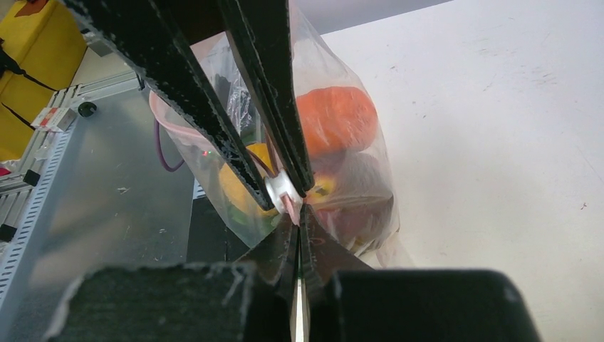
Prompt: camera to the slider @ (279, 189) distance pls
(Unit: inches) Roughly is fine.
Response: Approximately 5 inches

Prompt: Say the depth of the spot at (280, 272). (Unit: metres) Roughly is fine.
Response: Approximately 0.07 metres

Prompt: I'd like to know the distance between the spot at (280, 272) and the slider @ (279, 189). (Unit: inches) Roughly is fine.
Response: Approximately 2 inches

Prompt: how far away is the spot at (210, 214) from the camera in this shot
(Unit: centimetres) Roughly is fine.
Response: Approximately 51 centimetres

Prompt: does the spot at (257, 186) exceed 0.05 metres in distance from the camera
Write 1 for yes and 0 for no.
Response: 1

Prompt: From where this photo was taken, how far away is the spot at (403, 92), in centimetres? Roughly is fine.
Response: Approximately 55 centimetres

